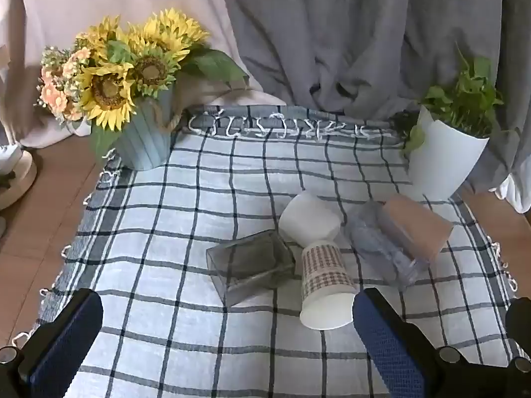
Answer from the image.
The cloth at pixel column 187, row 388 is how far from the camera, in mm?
290 millimeters
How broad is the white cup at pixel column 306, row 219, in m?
0.075 meters
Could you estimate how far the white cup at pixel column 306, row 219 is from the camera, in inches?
15.3 inches
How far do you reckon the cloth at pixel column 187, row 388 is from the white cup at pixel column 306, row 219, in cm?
25.4 centimeters
